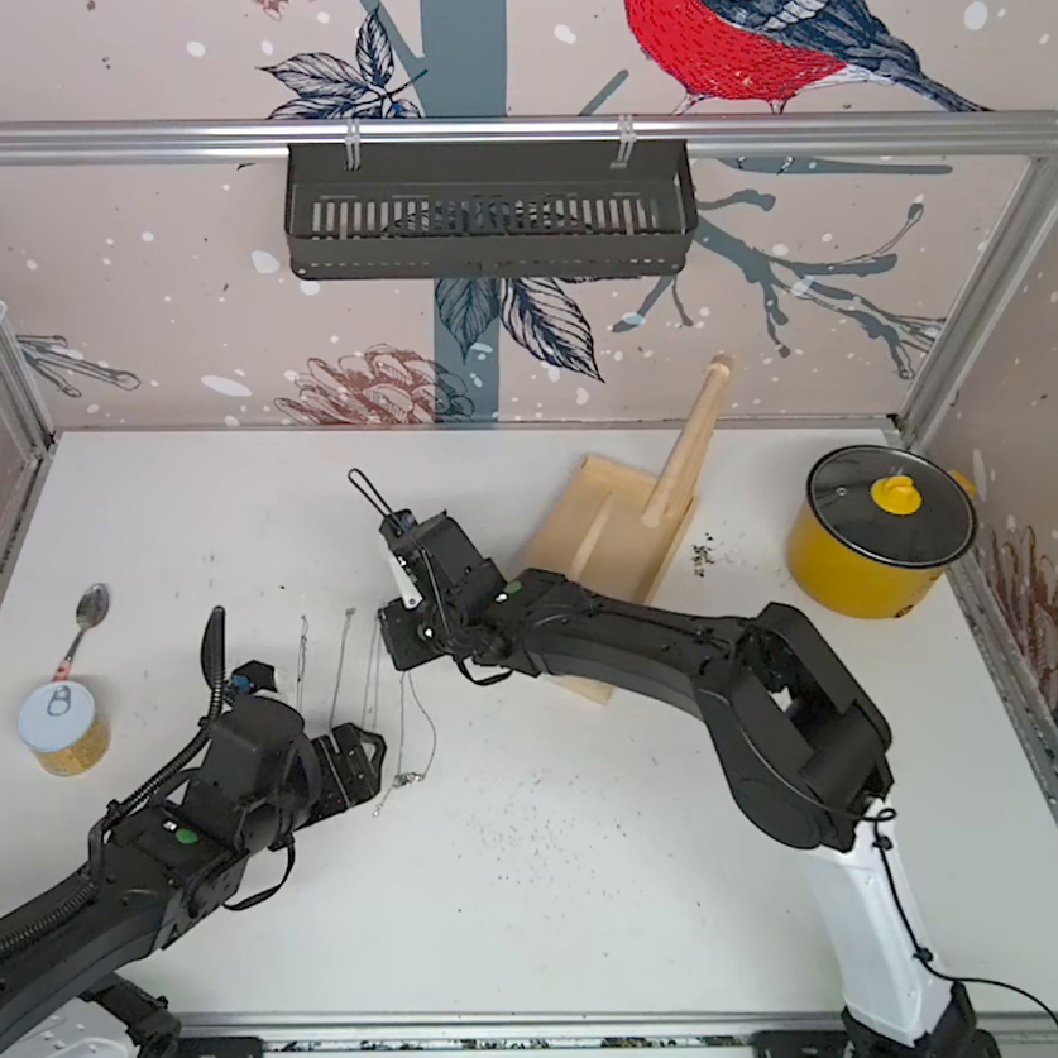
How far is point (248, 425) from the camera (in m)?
1.27
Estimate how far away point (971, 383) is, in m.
1.16
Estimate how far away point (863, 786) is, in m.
0.57
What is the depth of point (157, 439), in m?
1.24
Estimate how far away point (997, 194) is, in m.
1.01
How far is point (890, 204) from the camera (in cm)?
102.9
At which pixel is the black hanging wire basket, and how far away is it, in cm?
(435, 209), 106.9 cm
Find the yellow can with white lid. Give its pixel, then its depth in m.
(58, 722), 0.907 m
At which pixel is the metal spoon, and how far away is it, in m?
(92, 604), 1.036 m
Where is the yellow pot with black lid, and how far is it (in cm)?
(879, 526), 97.1 cm
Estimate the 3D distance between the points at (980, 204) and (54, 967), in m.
1.14
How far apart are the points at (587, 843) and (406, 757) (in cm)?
19.5
